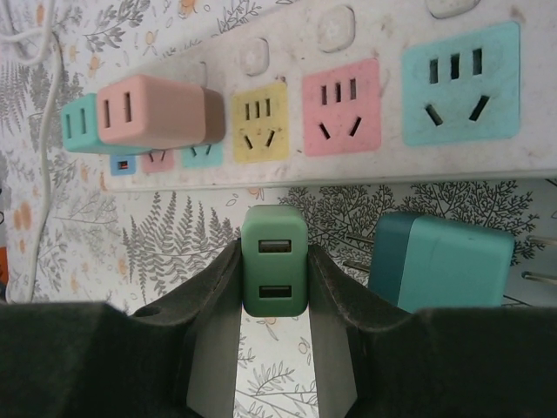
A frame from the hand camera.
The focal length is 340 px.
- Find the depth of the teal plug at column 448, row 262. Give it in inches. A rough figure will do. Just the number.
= 5
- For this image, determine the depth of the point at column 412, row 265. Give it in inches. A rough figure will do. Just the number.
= 5
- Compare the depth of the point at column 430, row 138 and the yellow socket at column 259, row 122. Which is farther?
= yellow socket at column 259, row 122
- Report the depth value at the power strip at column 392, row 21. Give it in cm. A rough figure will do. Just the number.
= 12
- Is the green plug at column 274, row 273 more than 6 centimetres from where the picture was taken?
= yes
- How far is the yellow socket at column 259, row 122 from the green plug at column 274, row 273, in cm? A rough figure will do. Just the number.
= 7
